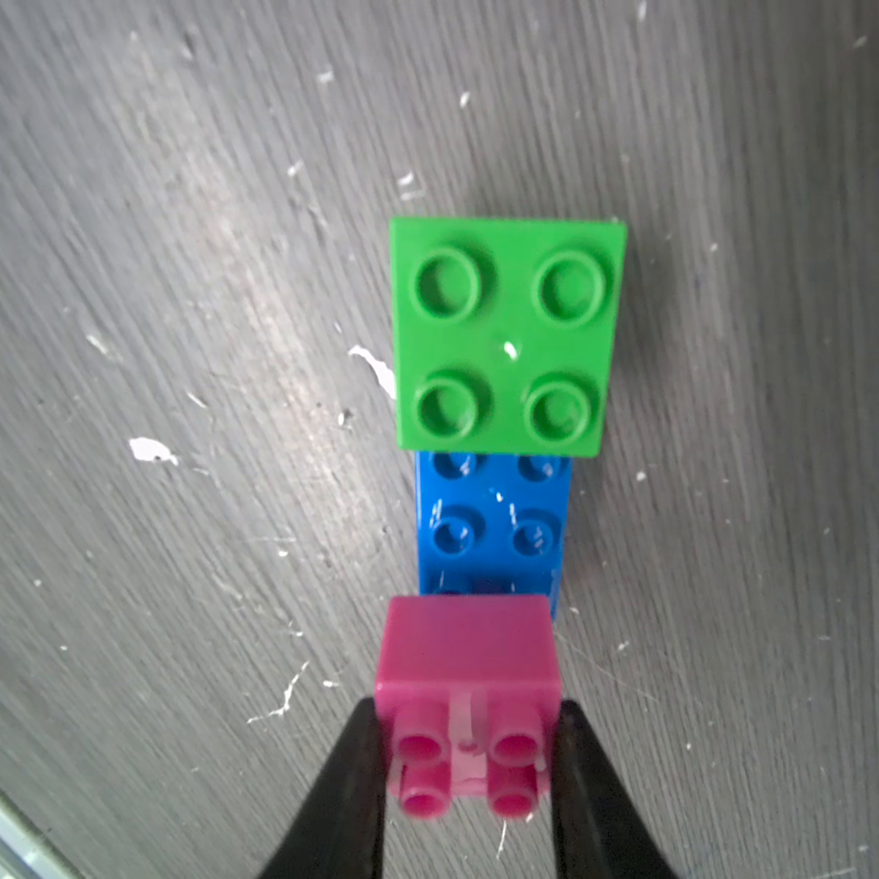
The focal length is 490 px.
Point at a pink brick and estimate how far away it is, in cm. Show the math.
Location: (465, 647)
Edges: (375, 707), (559, 707)
Apparent size = 559 − 375 = 184 px
Actual size ≈ 3.1 cm
Depth = focal length × actual size / apparent size = 490 × 3.1 / 184 = 8.3 cm
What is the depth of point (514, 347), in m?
0.073
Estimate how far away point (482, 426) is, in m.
0.077
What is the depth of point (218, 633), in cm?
14.0
